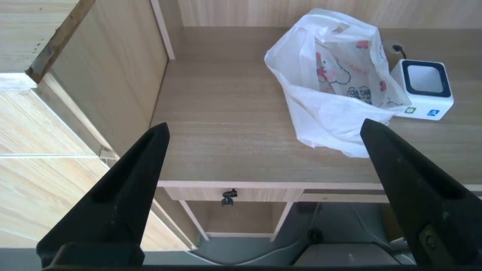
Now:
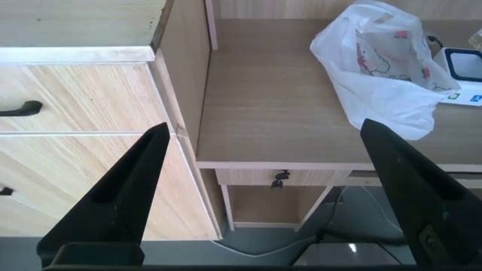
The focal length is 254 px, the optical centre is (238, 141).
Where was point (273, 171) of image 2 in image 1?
[222, 189]
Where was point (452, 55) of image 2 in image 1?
[409, 67]
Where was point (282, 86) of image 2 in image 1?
[237, 98]
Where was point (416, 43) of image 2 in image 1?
[375, 54]
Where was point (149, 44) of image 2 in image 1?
[26, 70]
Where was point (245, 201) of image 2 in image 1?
[218, 211]
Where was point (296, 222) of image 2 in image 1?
[270, 232]
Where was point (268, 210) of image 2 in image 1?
[242, 220]
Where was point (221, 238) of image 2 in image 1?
[194, 248]
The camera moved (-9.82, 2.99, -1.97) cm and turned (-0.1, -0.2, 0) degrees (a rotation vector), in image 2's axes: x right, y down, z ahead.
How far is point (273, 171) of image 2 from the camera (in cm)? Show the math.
Same point in image 1: (222, 189)
Lens distortion: small
Without the rotation = (222, 189) rotated by (0.1, 0.2, 0) degrees = (223, 189)
Disparity in x = 223 - 273 = -50 px
Pixels from centre = 223 - 238 = -15 px
Depth = (focal length * move right - pixels from centre * move ahead) / disparity = (254 * (-9.82) - (-15) * (-1.97)) / (-50) = (-2494.28 - 29.55) / (-50) = -2523.83 / (-50) = 50.5 cm
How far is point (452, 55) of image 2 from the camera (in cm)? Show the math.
Same point in image 1: (409, 67)
Lens distortion: small
Without the rotation = (409, 67) rotated by (0.1, 0.2, 0) degrees = (410, 66)
Disparity in x = 410 - 452 = -42 px
Pixels from centre = 410 - 238 = 172 px
Depth = (focal length * move right - pixels from centre * move ahead) / disparity = (254 * (-9.82) - 172 * (-1.97)) / (-42) = (-2494.28 - (-338.84)) / (-42) = -2155.44 / (-42) = 51.3 cm
